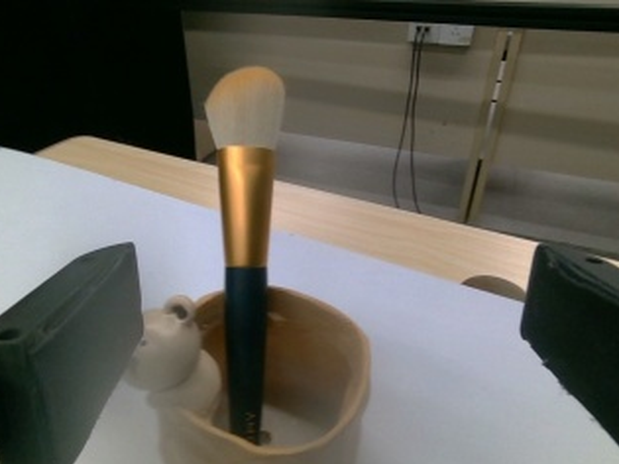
Edge to edge, how wide is the gold ferrule?
0.019m

In the real world, how long is the gold ferrule?
0.045m

Find the distance between the gold ferrule and the camera.
0.163m

Range to the makeup brush?
0.162m

